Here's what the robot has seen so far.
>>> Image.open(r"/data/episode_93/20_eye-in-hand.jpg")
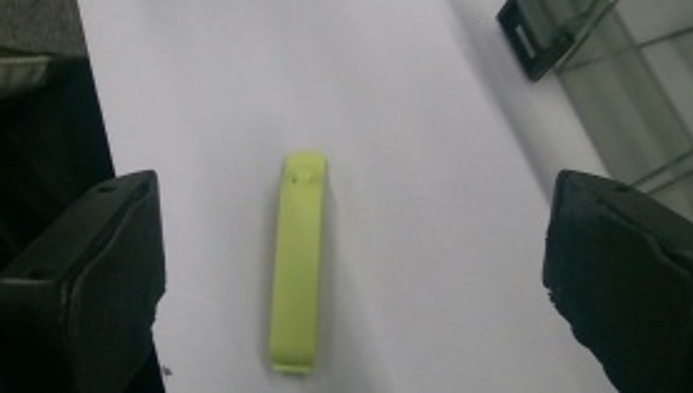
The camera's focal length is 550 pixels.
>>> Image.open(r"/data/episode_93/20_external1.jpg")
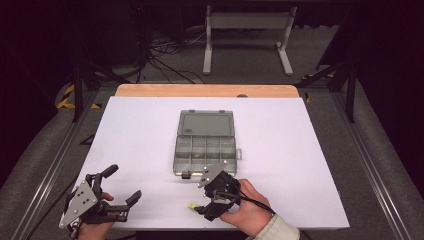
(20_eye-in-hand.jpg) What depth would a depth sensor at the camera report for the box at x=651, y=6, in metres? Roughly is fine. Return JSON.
{"result_m": 0.16}
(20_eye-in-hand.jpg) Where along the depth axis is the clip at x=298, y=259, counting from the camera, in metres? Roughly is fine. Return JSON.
{"result_m": 0.16}
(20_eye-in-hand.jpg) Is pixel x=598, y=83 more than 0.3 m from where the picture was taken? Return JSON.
{"result": false}
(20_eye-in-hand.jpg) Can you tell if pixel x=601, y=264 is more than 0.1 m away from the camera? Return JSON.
{"result": false}
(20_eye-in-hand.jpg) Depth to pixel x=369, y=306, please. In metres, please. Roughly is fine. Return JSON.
{"result_m": 0.17}
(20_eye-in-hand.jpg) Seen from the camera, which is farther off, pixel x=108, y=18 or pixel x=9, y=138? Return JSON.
{"result": "pixel x=9, y=138"}
